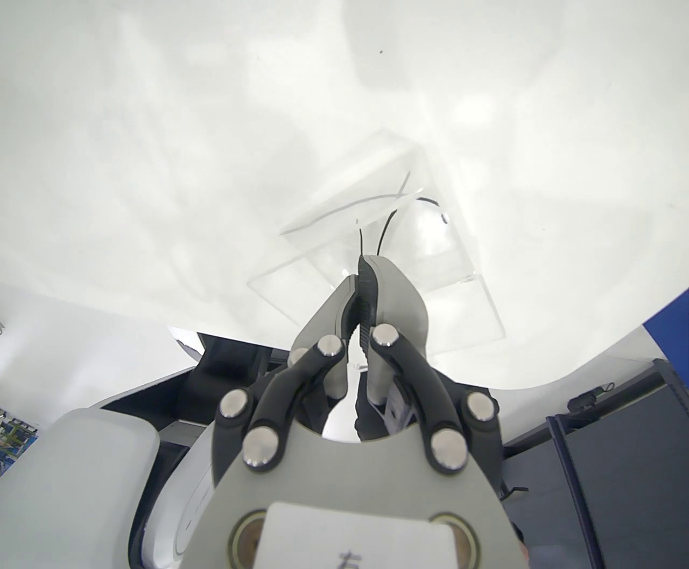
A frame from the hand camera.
How far is point (x=203, y=282) away from point (x=490, y=123), in millimeters? Format: JSON
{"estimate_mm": 191}
is the camera less than 20mm away from the white label @ (x=357, y=538)
Format: JSON
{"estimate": false}
i need the depth for point (x=638, y=300)
[millimeters] Format: JSON
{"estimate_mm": 158}
what is distance of point (x=280, y=292) to the camera
[millimeters] Format: JSON
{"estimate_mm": 178}
Is point (x=490, y=123) further away from the camera than point (x=290, y=378)? Format: JSON
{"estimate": true}
Is point (x=203, y=282) more in the foreground than point (x=143, y=224)? Format: JSON
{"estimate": false}
Find the real distance, not the image one, between point (x=638, y=300) and the white label @ (x=357, y=538). [millimeters] Format: JSON
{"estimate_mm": 213}
What is the distance between point (x=143, y=224) and point (x=290, y=378), measured point to point, in millimeters? Format: JSON
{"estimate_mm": 147}
